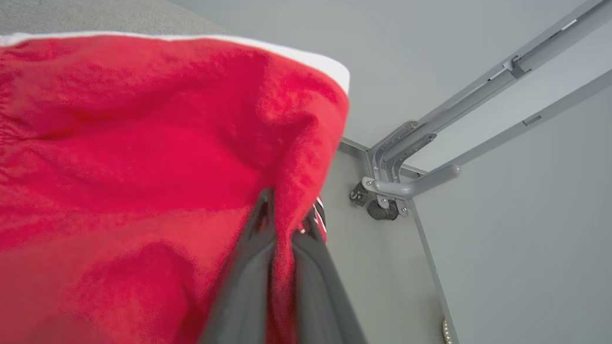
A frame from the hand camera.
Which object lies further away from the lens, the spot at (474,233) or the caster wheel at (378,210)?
the caster wheel at (378,210)
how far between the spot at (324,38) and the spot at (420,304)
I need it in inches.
28.4 inches
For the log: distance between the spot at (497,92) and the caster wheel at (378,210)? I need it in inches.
17.1 inches
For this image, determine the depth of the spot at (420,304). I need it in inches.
30.9 inches
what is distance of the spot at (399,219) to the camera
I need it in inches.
35.7 inches
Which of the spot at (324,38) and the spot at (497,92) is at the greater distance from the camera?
the spot at (497,92)
